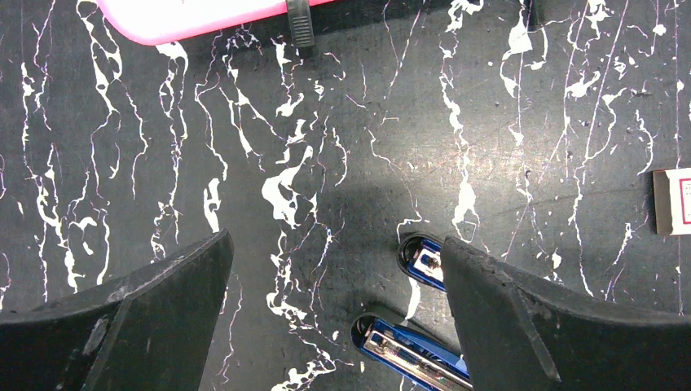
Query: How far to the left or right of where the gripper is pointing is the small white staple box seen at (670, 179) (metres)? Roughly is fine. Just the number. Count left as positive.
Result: -0.20
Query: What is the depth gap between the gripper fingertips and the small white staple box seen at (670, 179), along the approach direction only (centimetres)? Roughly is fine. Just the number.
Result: 6
